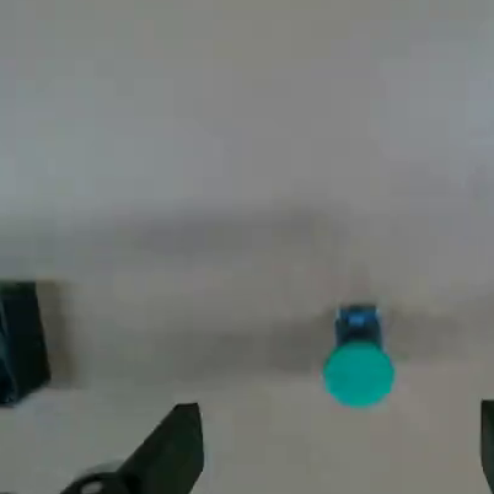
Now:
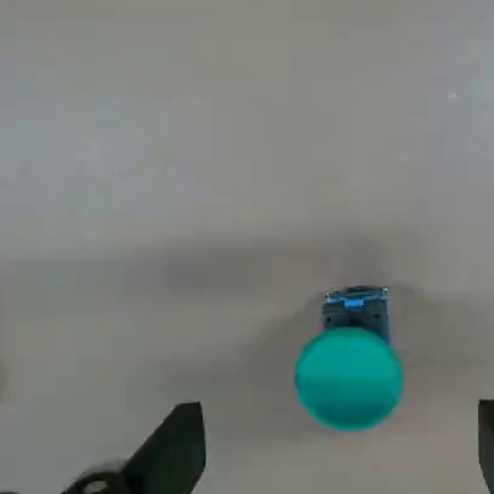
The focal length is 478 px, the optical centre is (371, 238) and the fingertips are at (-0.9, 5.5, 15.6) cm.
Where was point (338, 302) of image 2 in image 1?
[345, 318]
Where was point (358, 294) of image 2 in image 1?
[360, 313]
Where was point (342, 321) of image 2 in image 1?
[349, 333]
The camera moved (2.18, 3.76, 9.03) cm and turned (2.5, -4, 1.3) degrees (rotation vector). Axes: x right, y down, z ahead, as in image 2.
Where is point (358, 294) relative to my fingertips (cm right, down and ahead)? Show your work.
Match in image 1: (360, 313)
Lens distortion: small
Corrected for the turn = (360, 313) rotated by (-2.5, 4, -1.3) degrees = (395, 334)
Disparity in y = 334 - 294 = 40 px
Pixels from centre = 334 - 238 = 96 px
Depth = (focal length * move down - pixels from centre * move ahead) / disparity = (478 * 3.76 - 96 * 9.03) / 40 = (1797.28 - 866.88) / 40 = 930.4 / 40 = 23.3 cm
Right of the camera = (x - centre x) * depth / focal length = (358 - 371) * 23.3 / 478 = -0.6 cm
Down from the camera = (y - centre y) * depth / focal length = (294 - 238) * 23.3 / 478 = 2.7 cm
From the fingertips = (right, down, depth) - fingertips = (-0.6, 2.7, 23.3) - (-0.9, 5.5, 15.6) = (0.3, -2.8, 7.7) cm
Between the fingers? no
